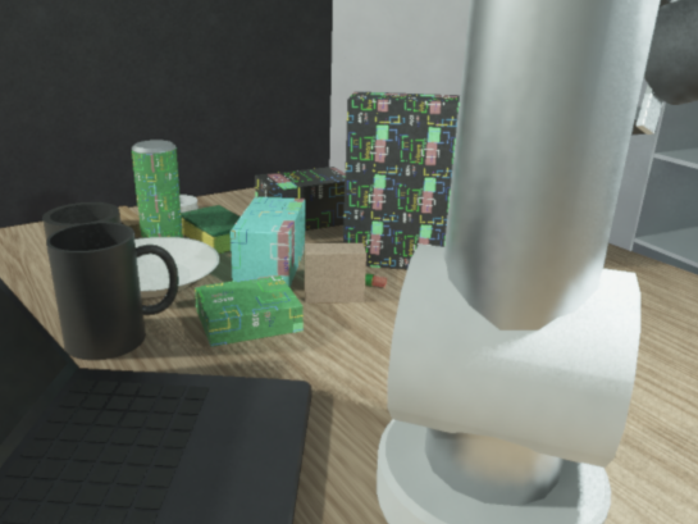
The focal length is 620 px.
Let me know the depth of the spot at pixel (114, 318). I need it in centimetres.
54 cm

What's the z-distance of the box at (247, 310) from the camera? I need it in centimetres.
59 cm

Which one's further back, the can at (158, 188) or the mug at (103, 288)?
the can

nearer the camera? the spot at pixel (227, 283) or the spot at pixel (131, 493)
the spot at pixel (131, 493)

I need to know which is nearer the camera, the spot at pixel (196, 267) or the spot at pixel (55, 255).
the spot at pixel (55, 255)

